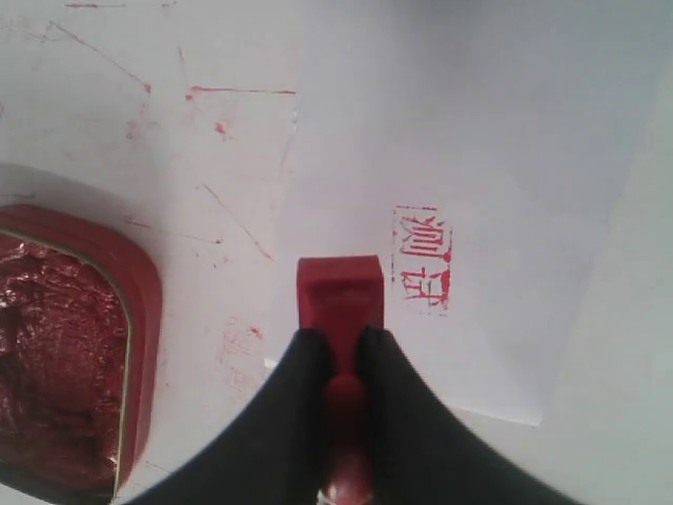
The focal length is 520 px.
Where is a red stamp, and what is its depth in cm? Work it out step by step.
Position in the image: (422, 234)
Opposite edges: (392, 258), (450, 261)
Size in pixels = √((450 − 392)² + (261 − 258)²) = 58 px
Real size ≈ 1.9 cm
Distance = focal length × real size ÷ size in pixels = 520 × 1.9 ÷ 58 = 17.0 cm
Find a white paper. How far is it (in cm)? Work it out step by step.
Position in the image: (496, 113)
Opposite edges: (296, 172), (610, 214)
Size in pixels = √((610 − 296)² + (214 − 172)²) = 317 px
Real size ≈ 9.7 cm
Distance = focal length × real size ÷ size in pixels = 520 × 9.7 ÷ 317 = 15.9 cm
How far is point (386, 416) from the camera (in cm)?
8.1
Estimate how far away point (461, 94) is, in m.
0.151
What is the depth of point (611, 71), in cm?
14.1
